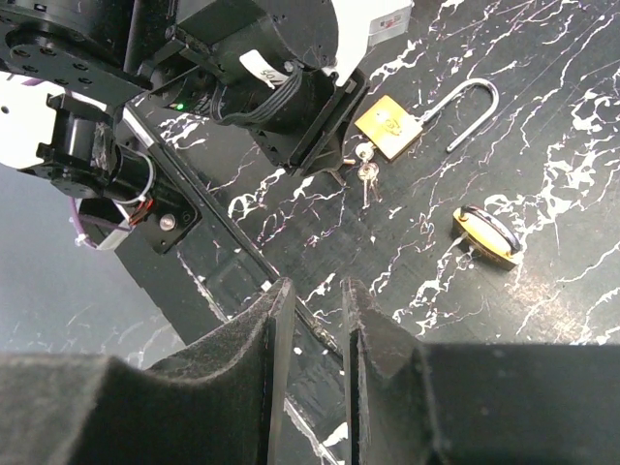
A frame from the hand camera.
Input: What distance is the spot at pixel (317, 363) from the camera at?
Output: 41.8 centimeters
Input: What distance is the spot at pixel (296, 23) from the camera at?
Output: 20.3 centimeters
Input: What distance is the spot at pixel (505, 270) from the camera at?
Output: 37.6 centimeters
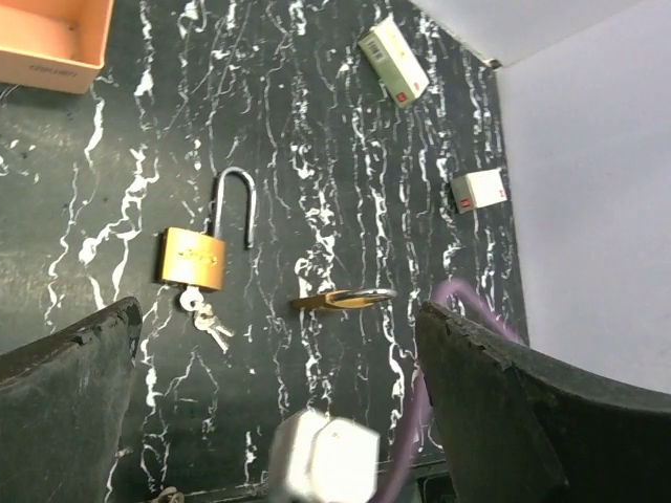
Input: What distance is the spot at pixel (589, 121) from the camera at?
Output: 86.2 centimeters
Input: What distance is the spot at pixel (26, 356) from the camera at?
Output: 8.7 centimeters
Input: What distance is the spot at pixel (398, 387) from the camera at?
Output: 55.7 centimeters
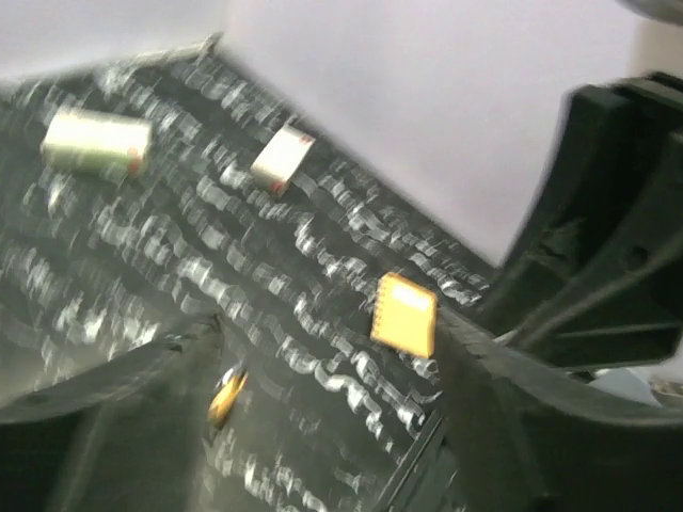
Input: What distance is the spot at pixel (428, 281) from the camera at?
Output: 68.6 centimeters
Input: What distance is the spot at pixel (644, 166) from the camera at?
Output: 17.6 centimeters
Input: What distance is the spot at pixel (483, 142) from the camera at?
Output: 71.3 centimeters
